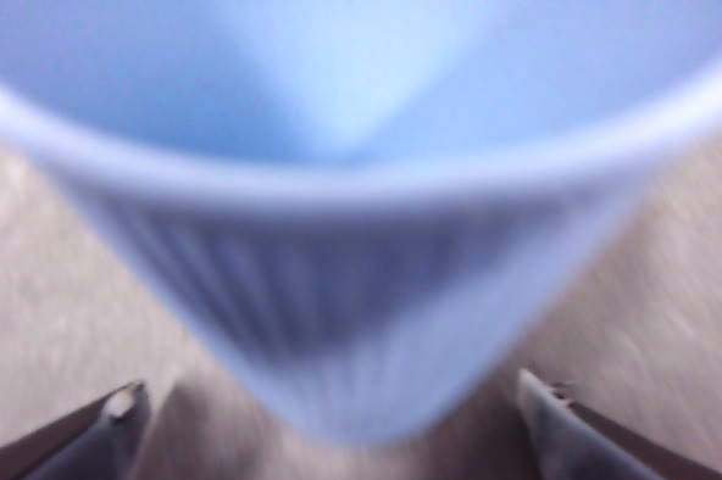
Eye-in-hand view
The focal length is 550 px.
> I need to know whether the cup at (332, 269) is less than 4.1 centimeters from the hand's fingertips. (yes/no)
no
